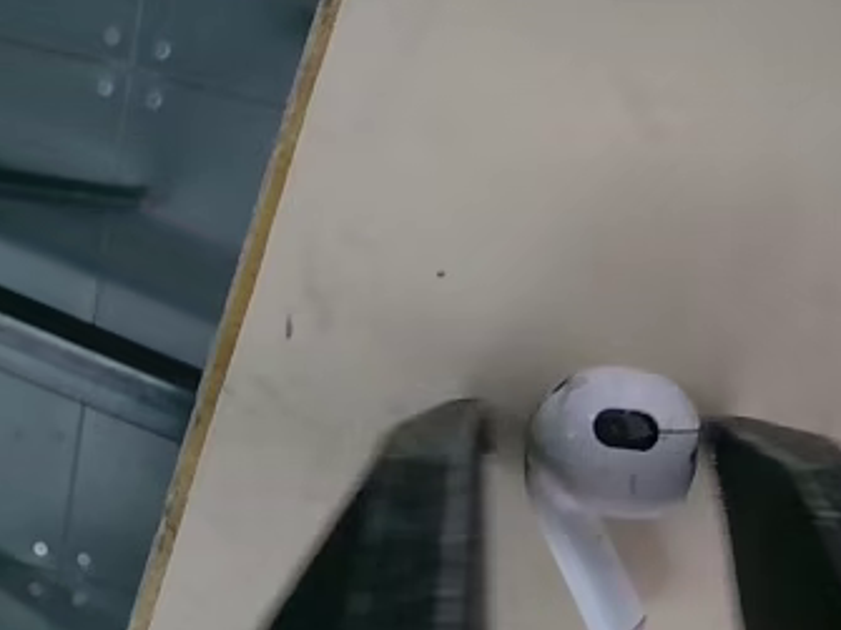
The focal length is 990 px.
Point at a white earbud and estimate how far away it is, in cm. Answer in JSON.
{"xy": [613, 440], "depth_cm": 10.2}
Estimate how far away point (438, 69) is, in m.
0.098
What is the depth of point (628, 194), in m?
0.101
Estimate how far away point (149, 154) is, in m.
0.811
